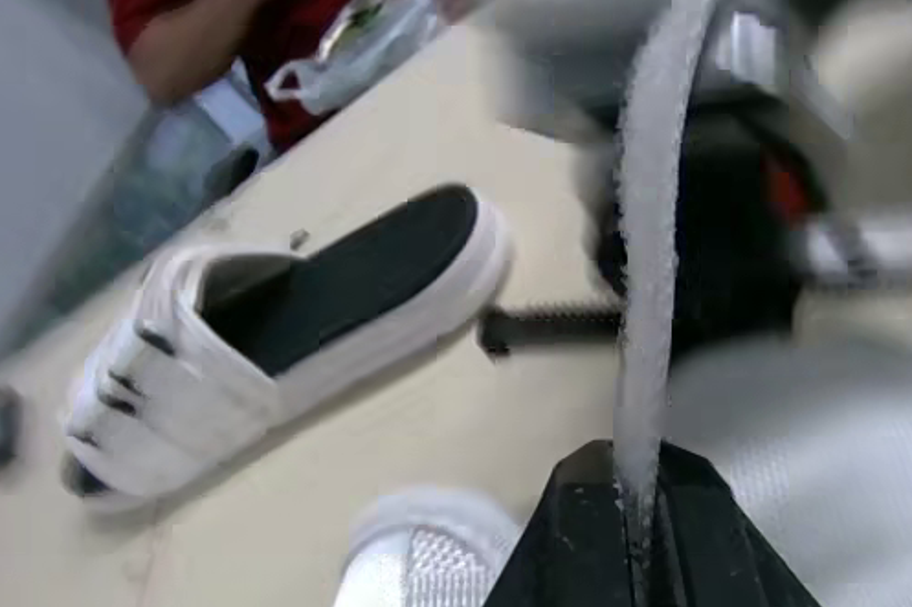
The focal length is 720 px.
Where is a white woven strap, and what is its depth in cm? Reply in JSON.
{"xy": [169, 398], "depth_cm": 29.0}
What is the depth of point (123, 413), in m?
0.292
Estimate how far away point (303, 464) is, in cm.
29.0
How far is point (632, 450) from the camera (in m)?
0.084
